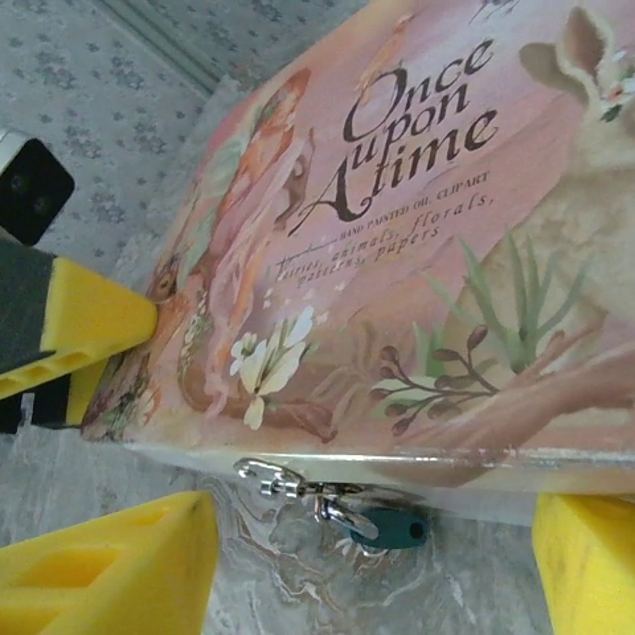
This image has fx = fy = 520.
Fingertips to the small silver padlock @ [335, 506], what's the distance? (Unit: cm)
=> 6.6 cm
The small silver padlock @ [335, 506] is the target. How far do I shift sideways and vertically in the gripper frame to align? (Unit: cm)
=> 1.1 cm to the left; 4.5 cm down
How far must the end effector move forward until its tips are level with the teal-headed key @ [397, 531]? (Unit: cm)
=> 5.0 cm
